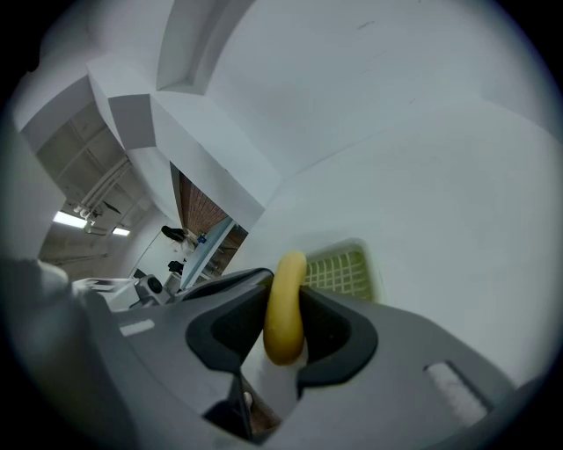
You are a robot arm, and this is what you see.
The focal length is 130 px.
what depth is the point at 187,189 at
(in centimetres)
138.5 cm
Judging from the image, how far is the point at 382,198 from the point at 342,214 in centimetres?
7.1 cm
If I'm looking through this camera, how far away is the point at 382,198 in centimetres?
18.0 cm
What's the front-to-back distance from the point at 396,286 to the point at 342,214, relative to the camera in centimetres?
12.5 cm
